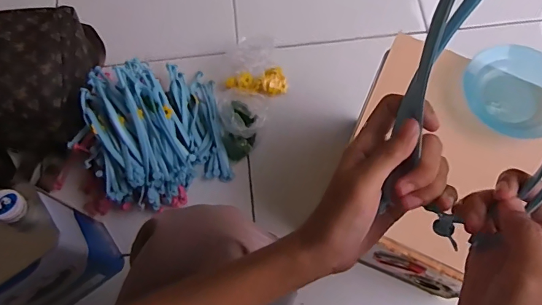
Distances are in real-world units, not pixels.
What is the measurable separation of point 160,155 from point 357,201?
49.0cm

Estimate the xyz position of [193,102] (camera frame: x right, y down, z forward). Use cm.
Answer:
(-14.8, -9.4, 80.2)

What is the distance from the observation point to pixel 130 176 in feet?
2.194

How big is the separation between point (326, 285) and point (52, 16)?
66.1cm

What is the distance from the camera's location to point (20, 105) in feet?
2.232

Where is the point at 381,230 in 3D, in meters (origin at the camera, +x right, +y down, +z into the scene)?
(0.078, 0.056, 0.304)

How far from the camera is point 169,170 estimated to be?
703 millimetres

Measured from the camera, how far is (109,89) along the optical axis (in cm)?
69.9

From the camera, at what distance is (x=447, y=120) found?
22.21 inches

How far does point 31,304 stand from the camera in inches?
22.53

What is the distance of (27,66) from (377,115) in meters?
0.638

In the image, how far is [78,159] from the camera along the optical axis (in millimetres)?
739

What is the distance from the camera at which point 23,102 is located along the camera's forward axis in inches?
26.72

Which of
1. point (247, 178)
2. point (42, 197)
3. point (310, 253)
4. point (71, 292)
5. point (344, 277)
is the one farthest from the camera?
point (247, 178)

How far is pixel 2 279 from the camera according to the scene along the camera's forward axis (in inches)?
19.17

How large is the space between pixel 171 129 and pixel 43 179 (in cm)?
25.5

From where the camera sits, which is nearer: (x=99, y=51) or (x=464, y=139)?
(x=464, y=139)

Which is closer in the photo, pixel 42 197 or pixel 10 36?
pixel 42 197

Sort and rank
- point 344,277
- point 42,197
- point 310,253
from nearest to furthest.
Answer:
point 310,253, point 42,197, point 344,277

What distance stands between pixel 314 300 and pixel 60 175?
495 mm

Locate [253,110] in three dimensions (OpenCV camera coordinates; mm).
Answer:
(-34, -78, 797)

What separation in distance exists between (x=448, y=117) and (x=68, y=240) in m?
0.514

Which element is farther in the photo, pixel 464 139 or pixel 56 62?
pixel 56 62
